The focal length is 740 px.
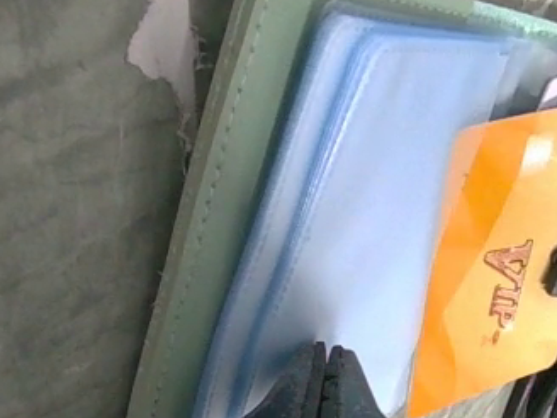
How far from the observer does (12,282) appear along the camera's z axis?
0.340 feet

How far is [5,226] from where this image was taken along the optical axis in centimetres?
10.0

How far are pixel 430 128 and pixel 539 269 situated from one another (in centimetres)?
6.6

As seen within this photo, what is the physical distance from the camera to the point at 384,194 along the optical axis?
0.456ft

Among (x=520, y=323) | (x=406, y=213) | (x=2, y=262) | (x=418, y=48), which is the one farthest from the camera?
(x=520, y=323)

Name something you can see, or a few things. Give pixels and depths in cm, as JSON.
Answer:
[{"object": "orange credit card", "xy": [498, 272], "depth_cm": 17.6}]

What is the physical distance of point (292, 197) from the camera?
0.122m

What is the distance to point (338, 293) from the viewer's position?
0.142m

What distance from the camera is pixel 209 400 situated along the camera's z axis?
0.131 m

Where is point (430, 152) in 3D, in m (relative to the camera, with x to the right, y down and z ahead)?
(0.030, -0.011, 0.143)

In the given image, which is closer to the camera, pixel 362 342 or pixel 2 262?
pixel 2 262

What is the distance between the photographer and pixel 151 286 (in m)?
0.121

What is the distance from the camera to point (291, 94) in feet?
0.378

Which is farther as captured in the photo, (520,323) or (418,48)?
(520,323)

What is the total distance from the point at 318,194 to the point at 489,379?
0.323 ft

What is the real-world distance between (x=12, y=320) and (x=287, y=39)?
5.6 cm

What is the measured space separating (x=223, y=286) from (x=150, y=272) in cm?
1.2

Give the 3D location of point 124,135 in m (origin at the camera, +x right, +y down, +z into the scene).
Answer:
(-0.021, -0.010, 0.106)
